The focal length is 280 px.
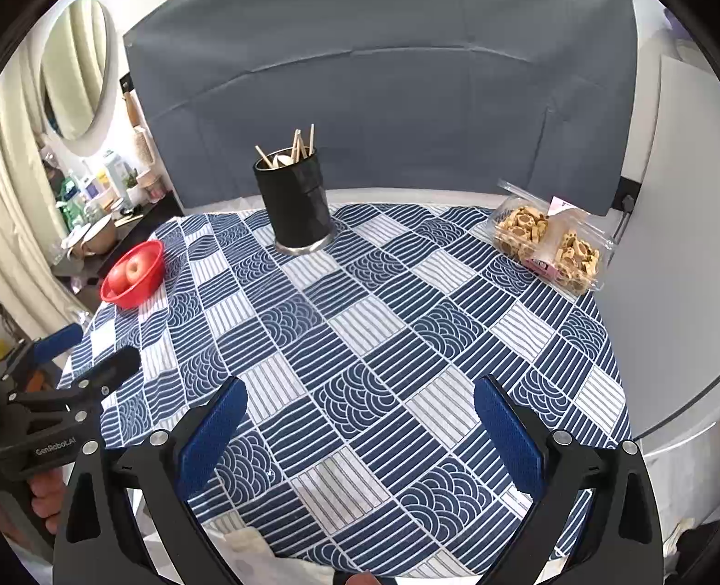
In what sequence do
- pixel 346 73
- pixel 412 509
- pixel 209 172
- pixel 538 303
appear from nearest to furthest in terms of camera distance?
pixel 412 509 < pixel 538 303 < pixel 346 73 < pixel 209 172

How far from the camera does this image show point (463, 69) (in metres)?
0.354

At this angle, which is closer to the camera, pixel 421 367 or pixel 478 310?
pixel 421 367

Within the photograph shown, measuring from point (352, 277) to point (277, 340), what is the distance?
144mm

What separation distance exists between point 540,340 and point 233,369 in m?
0.399

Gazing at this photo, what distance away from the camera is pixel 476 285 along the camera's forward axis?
0.383 metres

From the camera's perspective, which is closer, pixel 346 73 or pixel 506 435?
pixel 506 435

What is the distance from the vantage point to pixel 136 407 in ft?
0.951

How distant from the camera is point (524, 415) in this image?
7.7 cm

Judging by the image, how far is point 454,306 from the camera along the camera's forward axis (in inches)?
14.21

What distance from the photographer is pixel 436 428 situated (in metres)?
0.257

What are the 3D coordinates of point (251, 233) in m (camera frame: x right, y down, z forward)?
(-0.223, -0.123, 0.541)

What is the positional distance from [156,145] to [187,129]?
0.141 m

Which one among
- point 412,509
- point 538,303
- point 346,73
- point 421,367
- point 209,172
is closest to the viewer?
point 412,509

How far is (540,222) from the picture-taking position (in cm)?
41.0

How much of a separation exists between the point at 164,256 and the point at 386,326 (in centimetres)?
52.5

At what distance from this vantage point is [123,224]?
588 mm

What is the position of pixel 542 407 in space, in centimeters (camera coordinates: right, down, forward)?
(20.6, 12.7, 24.9)

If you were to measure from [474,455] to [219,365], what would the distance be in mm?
325

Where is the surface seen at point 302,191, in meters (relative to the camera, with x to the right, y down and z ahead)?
(-0.086, -0.152, 0.398)

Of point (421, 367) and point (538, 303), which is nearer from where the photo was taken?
point (421, 367)

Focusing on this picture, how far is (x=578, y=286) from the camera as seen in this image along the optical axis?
1.090ft

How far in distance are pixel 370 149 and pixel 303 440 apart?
1.697 ft
